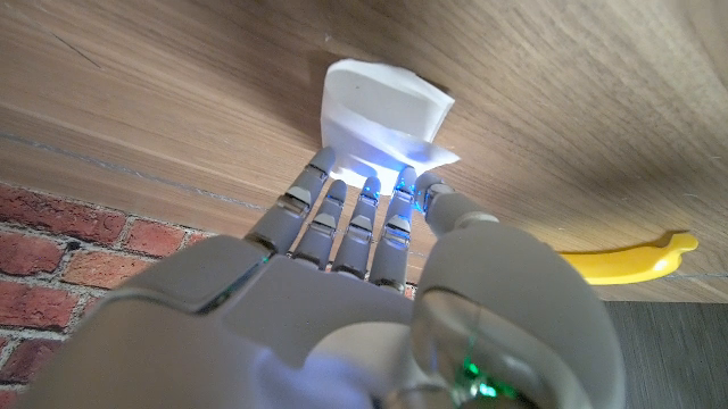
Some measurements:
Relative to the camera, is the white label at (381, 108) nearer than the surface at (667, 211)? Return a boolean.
true
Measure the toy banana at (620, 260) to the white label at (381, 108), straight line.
about 335 mm
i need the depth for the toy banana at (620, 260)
about 287 mm
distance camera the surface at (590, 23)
about 97 mm
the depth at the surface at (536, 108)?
about 136 mm
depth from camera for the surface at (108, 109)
about 195 mm
